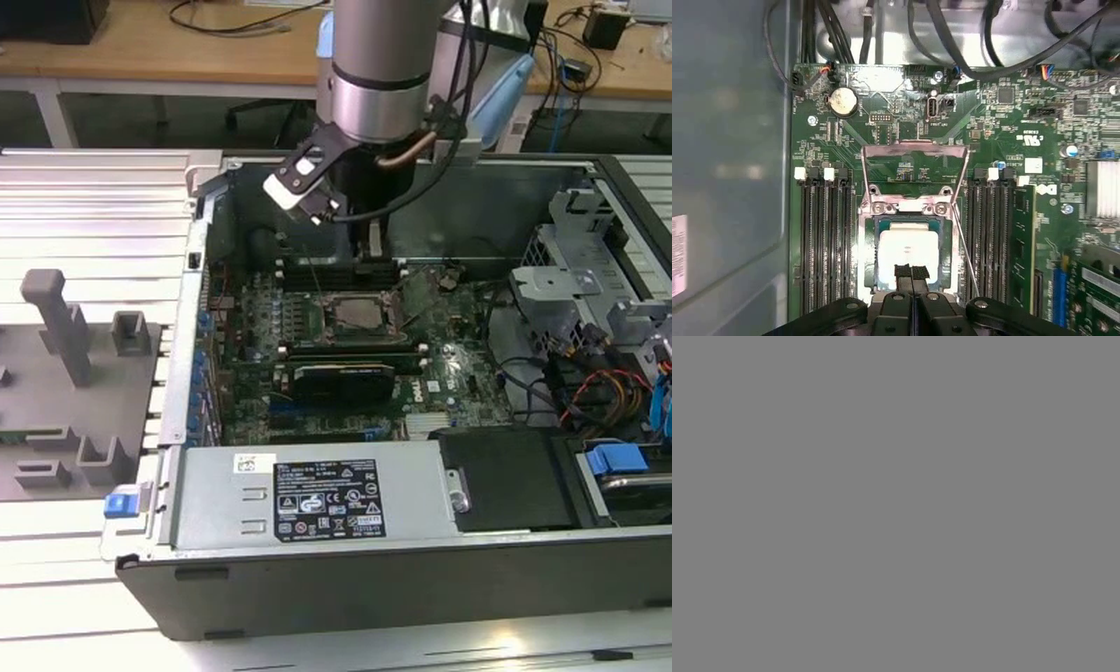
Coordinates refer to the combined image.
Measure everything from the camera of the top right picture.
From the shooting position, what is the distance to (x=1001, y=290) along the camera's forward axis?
0.688ft

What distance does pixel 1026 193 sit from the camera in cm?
18.6

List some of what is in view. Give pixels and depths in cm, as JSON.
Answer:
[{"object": "cpu", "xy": [909, 246], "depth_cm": 20.3}, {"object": "thin lever", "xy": [964, 243], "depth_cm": 20.9}]

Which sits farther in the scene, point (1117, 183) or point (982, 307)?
point (1117, 183)

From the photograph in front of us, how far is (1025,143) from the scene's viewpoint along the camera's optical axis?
0.212 metres

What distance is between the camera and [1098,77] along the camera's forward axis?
0.695 feet

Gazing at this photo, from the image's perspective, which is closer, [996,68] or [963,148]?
[963,148]

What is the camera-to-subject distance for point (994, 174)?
0.635 ft

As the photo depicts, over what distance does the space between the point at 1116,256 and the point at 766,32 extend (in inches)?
9.84

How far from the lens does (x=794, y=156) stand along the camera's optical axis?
0.211 meters

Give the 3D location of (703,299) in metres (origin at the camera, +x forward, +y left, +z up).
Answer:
(0.120, 0.085, -0.056)

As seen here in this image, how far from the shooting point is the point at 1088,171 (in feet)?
0.683

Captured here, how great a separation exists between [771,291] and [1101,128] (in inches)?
10.77

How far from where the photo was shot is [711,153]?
0.124 metres

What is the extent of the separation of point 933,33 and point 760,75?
0.138 metres

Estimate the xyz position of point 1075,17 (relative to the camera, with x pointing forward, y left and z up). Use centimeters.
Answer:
(22.6, -14.8, 12.7)

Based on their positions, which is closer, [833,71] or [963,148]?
[963,148]
